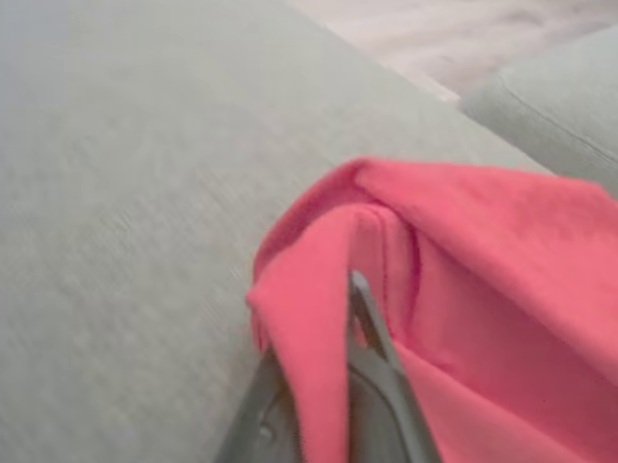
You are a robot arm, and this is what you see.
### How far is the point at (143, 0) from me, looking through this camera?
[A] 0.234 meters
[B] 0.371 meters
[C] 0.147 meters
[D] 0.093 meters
B

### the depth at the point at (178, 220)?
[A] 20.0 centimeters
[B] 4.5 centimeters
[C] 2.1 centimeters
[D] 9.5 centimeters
A

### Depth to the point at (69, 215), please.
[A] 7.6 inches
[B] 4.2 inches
A

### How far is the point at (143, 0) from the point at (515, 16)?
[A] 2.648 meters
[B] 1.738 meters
B

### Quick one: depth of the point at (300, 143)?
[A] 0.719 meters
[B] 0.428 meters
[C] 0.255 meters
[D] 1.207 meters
C

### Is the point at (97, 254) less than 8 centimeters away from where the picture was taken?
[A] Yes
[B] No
B

